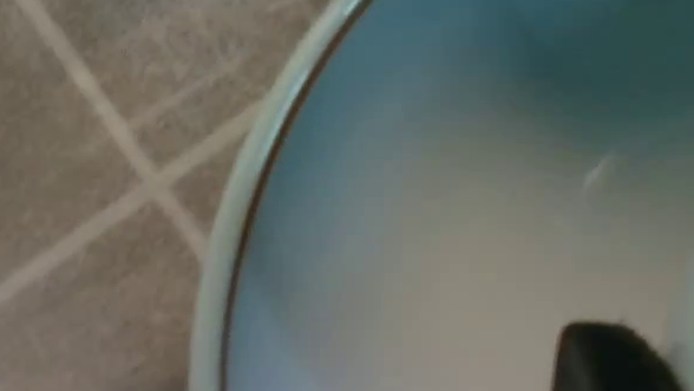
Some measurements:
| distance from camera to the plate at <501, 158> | 16.1 cm |
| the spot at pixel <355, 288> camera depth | 15.8 cm |
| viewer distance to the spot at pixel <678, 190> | 16.5 cm |
